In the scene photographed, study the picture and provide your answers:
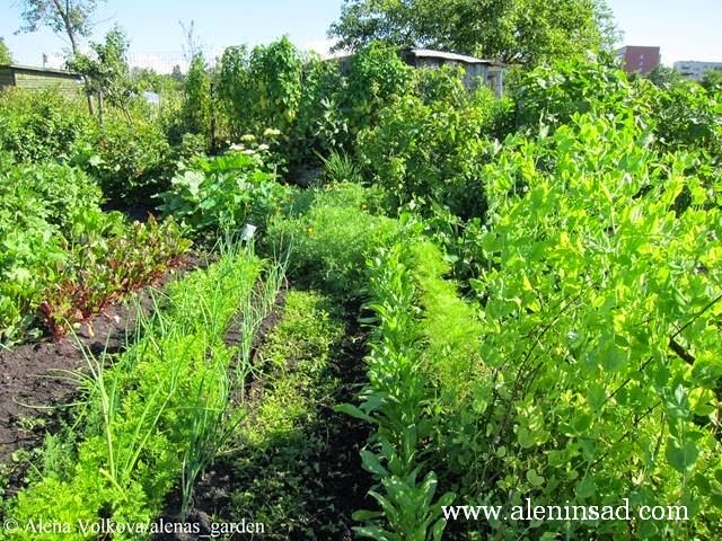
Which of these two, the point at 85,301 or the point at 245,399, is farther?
the point at 85,301

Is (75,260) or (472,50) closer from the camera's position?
(75,260)

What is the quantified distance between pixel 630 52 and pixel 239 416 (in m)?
59.2

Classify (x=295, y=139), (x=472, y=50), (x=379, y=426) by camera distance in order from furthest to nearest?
(x=472, y=50) → (x=295, y=139) → (x=379, y=426)

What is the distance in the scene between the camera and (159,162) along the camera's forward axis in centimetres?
700

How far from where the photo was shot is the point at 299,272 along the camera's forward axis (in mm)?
4703

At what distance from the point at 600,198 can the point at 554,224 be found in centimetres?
31

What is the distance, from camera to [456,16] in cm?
2081

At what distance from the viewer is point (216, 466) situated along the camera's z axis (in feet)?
7.75

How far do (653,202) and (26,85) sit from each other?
28.6m

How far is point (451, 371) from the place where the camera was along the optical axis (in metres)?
2.54

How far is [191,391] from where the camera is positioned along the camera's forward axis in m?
2.41

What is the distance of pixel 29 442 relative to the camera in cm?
244

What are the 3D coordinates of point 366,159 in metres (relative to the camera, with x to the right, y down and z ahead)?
(0.05, -1.10, 5.90)

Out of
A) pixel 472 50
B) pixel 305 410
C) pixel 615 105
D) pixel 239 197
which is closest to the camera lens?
pixel 305 410

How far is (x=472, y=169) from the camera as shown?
4637 mm

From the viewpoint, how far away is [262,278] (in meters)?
4.59

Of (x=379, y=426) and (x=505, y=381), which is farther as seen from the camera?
(x=379, y=426)

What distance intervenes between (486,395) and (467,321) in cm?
106

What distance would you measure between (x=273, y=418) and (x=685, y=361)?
174 centimetres

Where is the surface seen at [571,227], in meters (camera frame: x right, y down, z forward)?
(0.61, -0.13, 1.71)

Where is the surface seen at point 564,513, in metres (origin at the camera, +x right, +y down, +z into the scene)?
(0.58, 0.69, 1.69)

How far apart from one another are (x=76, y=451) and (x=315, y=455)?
36.9 inches
